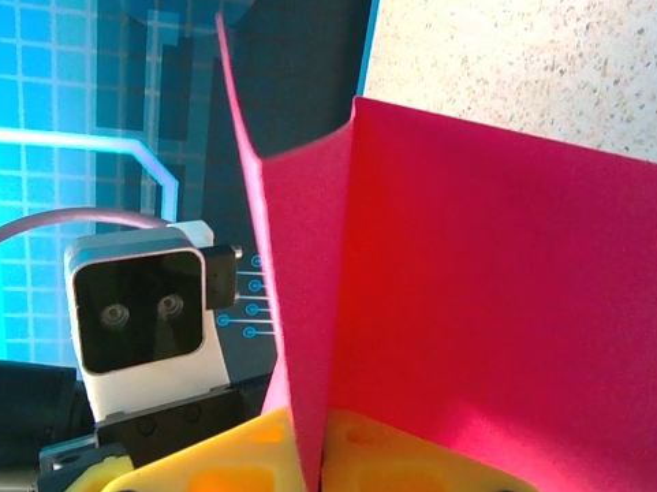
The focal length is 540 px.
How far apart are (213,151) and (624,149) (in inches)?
18.82

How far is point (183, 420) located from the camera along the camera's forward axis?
18.7 cm

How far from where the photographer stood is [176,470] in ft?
0.219

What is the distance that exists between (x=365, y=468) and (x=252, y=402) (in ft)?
0.445

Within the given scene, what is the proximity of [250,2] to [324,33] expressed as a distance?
9.2 cm

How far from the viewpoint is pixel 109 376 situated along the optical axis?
0.595 ft

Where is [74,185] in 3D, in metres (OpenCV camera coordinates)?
(-0.295, -0.071, 0.607)

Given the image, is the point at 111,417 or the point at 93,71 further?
the point at 93,71

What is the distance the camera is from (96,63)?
0.571 metres

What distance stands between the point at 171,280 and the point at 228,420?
0.187 feet

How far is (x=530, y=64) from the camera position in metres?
0.323

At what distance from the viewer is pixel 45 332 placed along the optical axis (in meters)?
0.648

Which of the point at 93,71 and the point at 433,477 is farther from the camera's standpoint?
the point at 93,71

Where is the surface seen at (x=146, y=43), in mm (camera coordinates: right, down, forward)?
(-201, -224, 577)

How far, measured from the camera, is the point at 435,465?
0.069 meters

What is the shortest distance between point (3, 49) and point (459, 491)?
0.640 m

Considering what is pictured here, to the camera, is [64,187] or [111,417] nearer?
[111,417]

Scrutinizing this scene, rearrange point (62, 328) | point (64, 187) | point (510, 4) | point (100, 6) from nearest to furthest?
point (510, 4) < point (100, 6) < point (64, 187) < point (62, 328)

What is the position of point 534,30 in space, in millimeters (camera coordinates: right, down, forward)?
(123, -129, 320)

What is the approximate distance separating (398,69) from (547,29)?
218mm

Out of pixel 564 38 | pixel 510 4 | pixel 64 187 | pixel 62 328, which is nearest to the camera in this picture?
pixel 564 38

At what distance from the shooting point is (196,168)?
64.0 centimetres

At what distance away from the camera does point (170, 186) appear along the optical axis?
2.095 ft
